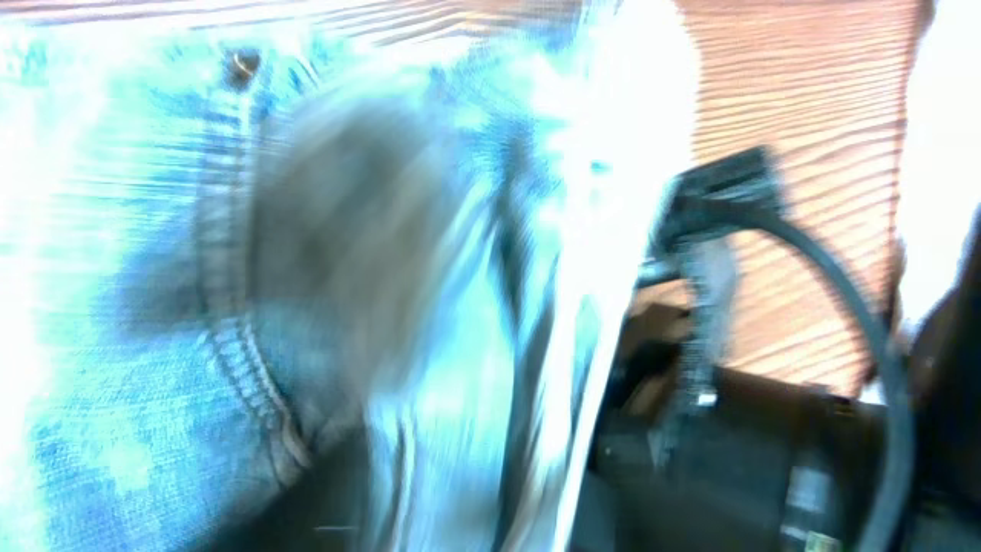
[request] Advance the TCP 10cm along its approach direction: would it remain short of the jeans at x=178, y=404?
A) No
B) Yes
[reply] A) No
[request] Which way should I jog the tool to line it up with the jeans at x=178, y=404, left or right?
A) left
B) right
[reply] A) left
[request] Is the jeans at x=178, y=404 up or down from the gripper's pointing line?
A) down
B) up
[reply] A) down
